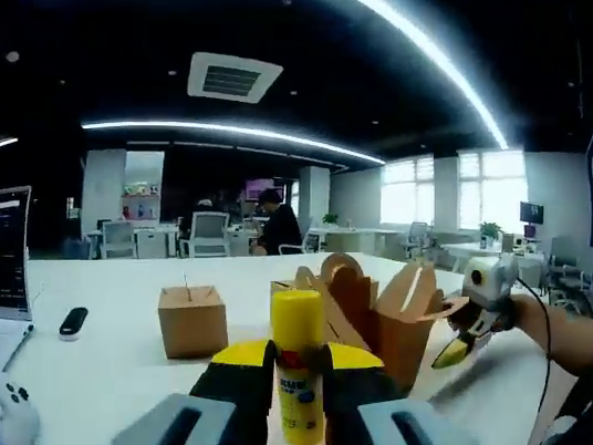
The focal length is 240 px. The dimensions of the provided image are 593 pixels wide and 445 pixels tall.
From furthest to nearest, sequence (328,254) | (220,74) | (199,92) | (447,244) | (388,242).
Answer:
(388,242) > (447,244) > (199,92) > (220,74) > (328,254)

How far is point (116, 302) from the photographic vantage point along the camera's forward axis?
39.9cm

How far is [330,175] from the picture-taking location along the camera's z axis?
261.95 inches

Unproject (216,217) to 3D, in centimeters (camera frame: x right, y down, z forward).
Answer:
(-90.9, -6.2, 254.7)

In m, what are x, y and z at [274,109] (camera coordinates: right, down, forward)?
(-0.306, -1.661, 3.122)

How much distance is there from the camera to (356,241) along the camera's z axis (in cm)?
426.0

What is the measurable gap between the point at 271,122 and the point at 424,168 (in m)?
3.419

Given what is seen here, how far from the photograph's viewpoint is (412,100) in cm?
255.3

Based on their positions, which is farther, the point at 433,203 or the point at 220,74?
the point at 433,203

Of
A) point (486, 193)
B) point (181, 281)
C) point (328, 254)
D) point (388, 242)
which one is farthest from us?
point (388, 242)

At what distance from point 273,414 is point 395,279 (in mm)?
223

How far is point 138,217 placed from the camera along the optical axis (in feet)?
10.323

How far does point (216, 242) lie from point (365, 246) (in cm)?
279.7

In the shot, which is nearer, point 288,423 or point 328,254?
point 288,423

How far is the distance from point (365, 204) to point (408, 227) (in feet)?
4.572

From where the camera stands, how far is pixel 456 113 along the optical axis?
102.52 inches

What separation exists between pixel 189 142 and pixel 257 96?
9.124 feet

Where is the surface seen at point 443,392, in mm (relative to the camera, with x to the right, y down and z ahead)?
(182, 203, 185)

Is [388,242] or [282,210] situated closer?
[282,210]

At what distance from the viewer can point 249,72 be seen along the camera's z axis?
6.587ft

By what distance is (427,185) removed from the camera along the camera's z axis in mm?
4506

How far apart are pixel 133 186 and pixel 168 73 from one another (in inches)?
80.81

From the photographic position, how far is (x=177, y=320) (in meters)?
0.261
